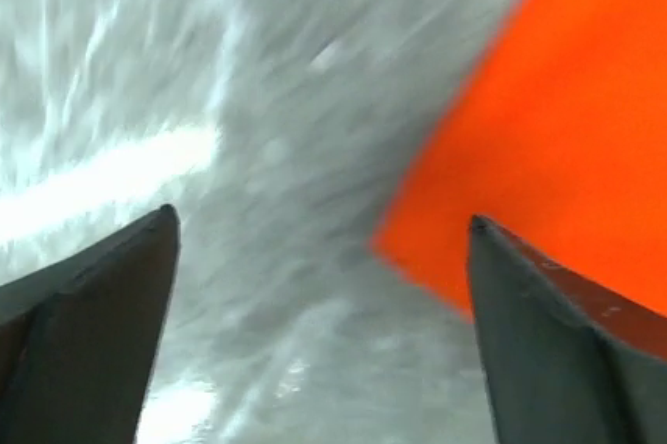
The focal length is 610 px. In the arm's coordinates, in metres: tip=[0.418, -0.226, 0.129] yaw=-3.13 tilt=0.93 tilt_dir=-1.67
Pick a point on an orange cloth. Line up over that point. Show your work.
Orange cloth: at (650, 122)
Where the gripper would land: (293, 203)
Error right in the picture ≈ 0.164 m
Error up in the picture ≈ 0.039 m
Picture right, in the arm's axes = (cos(yaw), sin(yaw)) = (cos(-3.13), sin(-3.13)) = (-1.000, -0.012)
Picture up, in the arm's axes = (-sin(yaw), cos(yaw)) = (0.012, -1.000)
Move = error right × picture right + error up × picture up = 0.164 × (-1.000, -0.012) + 0.039 × (0.012, -1.000) = (-0.164, -0.041) m
Goal = tip + move = (0.418, -0.226) + (-0.164, -0.041) = (0.254, -0.267) m
Distance to move = √((-0.164)² + (-0.041)²) = 0.169 m
Lined up before the move (within 0.02 m)? 0.169 ≥ 0.02, so no
